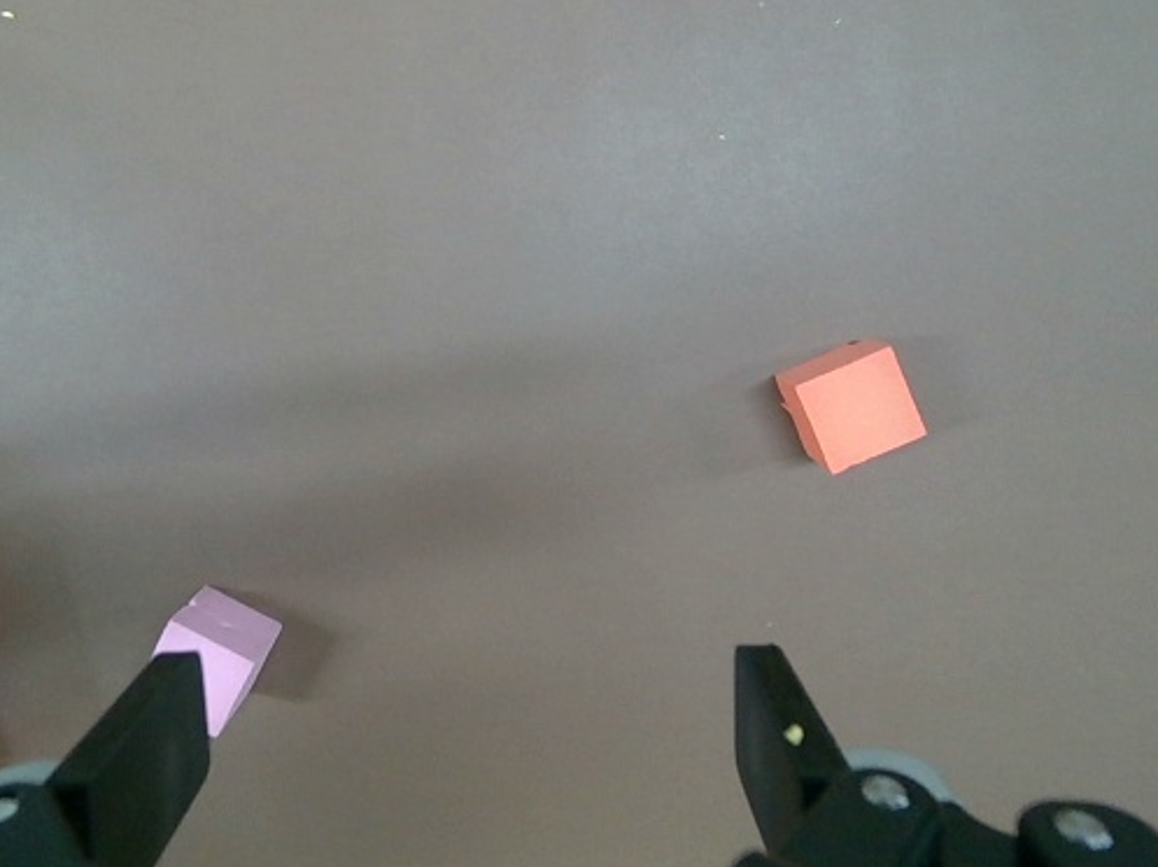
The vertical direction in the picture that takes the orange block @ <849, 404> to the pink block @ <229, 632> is down.
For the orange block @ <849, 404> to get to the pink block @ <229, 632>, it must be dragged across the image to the left.
